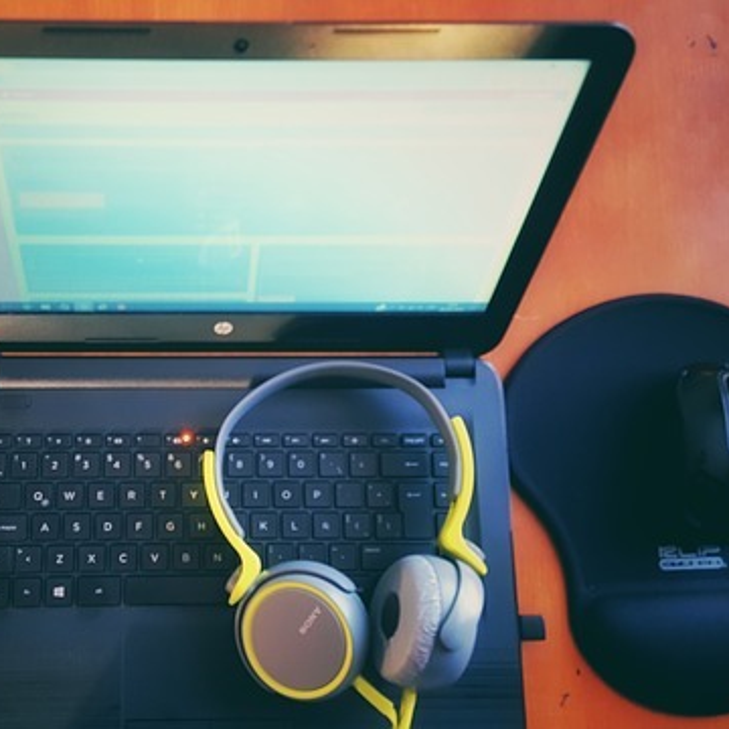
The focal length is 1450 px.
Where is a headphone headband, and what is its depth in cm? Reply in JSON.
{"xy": [355, 373], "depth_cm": 82.6}
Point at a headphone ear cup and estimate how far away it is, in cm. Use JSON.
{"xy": [302, 630], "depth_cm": 78.0}
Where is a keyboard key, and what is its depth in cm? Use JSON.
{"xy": [175, 590], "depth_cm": 83.2}
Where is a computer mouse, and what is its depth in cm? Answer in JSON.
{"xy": [727, 450], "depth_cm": 80.8}
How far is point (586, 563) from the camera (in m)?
0.85
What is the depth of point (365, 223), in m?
0.79
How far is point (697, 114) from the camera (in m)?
0.93
